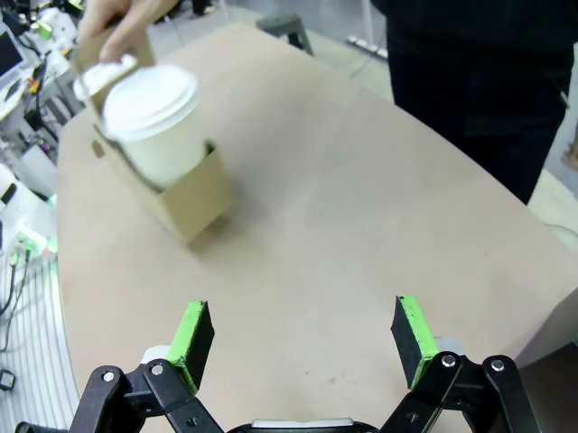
From where this photo was taken, how far away is pixel 561,281 (centimeters)? About 27.5 centimetres
Pixel 158,31 or pixel 238,361: which one is farther away from the camera? Pixel 158,31
Tell me the distance between the camera and pixel 310,249. Measure in centimeters. About 37.7 centimetres
